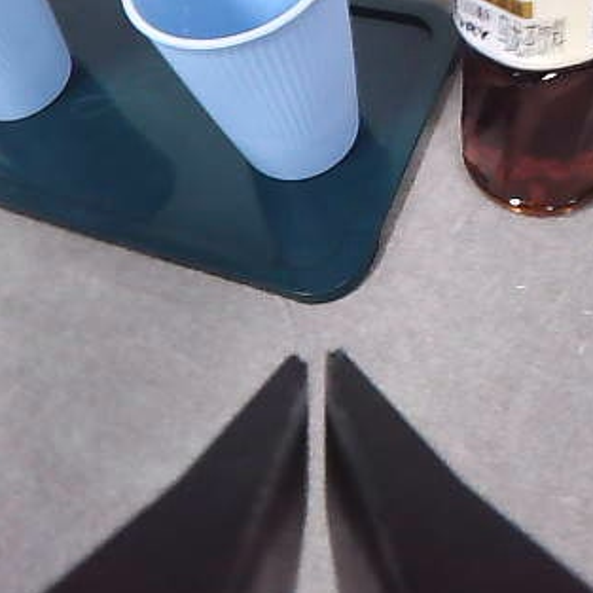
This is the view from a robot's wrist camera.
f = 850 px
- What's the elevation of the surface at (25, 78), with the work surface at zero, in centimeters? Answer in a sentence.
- It's 2.8 cm up.
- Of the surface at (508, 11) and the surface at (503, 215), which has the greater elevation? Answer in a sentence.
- It's the surface at (508, 11).
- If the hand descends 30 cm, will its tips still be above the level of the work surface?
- no
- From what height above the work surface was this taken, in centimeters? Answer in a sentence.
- The camera is at 32.1 cm.
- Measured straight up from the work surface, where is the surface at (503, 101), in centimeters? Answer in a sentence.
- Its height is 6.2 cm.
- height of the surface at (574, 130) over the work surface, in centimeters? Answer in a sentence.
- Its height is 4.8 cm.
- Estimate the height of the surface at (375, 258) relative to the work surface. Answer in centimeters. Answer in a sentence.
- Its height is 0.0 cm.
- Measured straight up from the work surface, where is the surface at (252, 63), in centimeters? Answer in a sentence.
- Its height is 9.4 cm.
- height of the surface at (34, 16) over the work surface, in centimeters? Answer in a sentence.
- Its height is 5.0 cm.
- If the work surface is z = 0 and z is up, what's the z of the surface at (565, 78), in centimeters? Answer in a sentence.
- Its height is 7.8 cm.
